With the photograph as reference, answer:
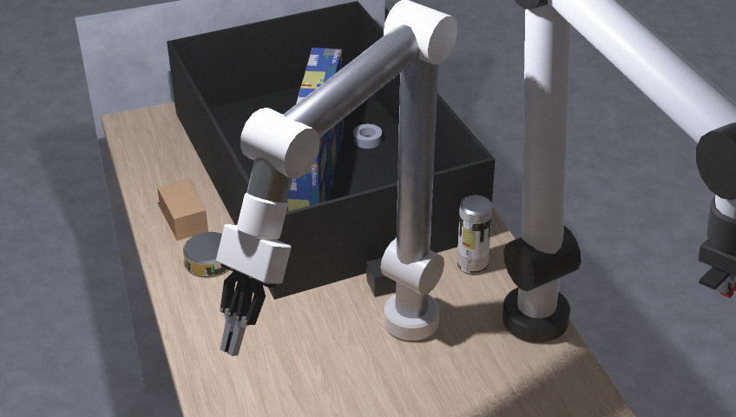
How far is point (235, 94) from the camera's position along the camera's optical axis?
7.839 ft

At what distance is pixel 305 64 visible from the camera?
7.922 ft

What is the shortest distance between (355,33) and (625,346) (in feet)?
4.044

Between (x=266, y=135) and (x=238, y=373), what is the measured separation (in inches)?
20.16

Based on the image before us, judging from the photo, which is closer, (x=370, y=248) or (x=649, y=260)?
(x=370, y=248)

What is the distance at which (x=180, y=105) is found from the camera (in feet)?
7.562

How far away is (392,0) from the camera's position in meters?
4.629

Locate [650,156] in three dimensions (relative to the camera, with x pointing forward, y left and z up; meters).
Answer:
(3.786, -0.914, 0.167)

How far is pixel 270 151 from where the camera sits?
1.428 metres

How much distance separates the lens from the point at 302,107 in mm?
1461

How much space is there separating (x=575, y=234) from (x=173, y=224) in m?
1.726

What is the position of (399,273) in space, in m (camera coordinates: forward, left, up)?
(1.788, -0.048, -0.099)

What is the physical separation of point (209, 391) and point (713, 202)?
2.671 ft

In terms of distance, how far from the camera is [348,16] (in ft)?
7.834

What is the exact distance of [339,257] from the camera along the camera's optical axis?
6.357 feet

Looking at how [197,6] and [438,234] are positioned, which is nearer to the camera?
[438,234]

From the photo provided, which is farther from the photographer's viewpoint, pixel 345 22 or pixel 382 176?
pixel 345 22
